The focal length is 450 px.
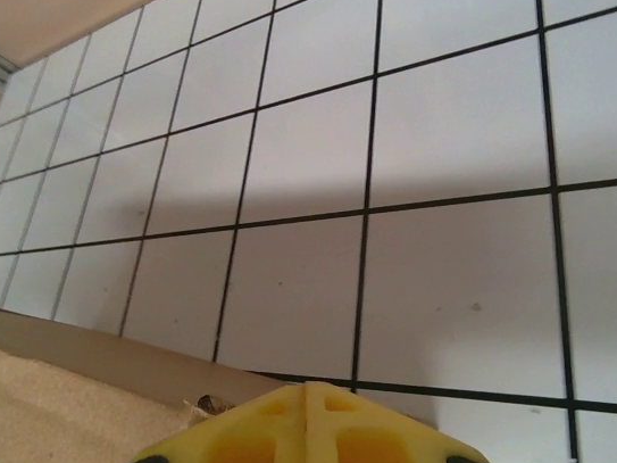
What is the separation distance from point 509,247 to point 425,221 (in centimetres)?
4.6

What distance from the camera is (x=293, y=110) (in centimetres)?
33.5

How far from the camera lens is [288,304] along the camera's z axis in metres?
0.276

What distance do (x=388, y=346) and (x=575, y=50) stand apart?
0.612ft

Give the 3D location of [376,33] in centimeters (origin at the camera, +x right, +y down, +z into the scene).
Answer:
(4.8, -14.0, 32.1)

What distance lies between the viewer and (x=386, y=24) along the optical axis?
0.320 metres

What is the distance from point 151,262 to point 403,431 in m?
0.317

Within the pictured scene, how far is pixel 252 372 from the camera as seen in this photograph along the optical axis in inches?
10.71

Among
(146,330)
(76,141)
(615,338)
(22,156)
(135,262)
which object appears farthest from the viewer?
(22,156)

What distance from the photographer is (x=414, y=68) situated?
0.293m

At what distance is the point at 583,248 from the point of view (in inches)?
8.18

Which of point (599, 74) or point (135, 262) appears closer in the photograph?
point (599, 74)

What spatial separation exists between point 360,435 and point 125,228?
362 mm

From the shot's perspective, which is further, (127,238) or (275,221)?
(127,238)

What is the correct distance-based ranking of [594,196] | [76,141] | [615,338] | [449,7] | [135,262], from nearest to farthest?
[615,338], [594,196], [449,7], [135,262], [76,141]

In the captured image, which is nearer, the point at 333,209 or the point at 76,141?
the point at 333,209

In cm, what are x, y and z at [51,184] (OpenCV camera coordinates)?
(-28.2, -5.1, 48.3)

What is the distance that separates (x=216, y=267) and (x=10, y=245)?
31.2 cm

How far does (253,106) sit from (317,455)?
328 millimetres

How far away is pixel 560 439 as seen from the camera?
0.185m

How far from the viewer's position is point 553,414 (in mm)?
190

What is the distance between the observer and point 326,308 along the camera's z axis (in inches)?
10.30

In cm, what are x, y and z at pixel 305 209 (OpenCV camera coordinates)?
(-0.2, -1.4, 29.6)
